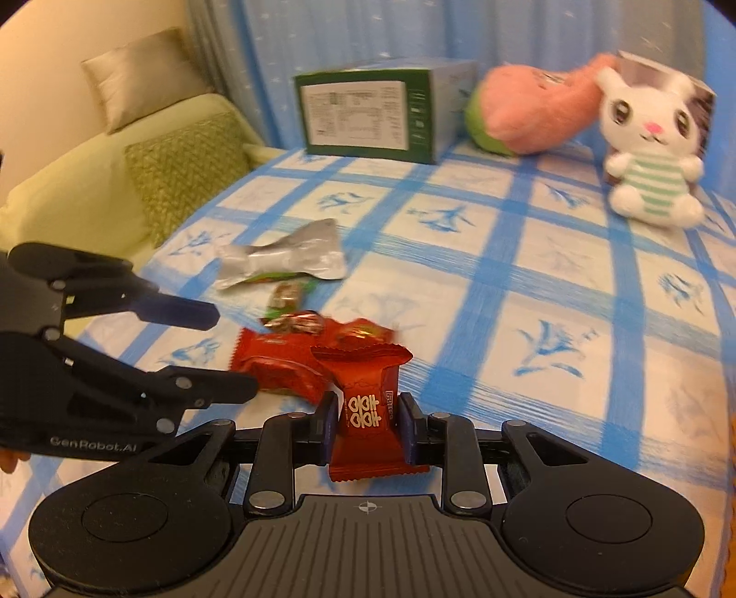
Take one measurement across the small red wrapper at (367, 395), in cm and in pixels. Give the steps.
Actual size ≈ 5.2 cm
Edge pixels: (361, 347), (379, 476)
Apparent size = √((379 - 361)² + (476 - 347)²) = 130 px
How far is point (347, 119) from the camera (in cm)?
40.2
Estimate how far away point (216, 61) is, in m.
0.97
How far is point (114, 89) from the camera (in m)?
0.77
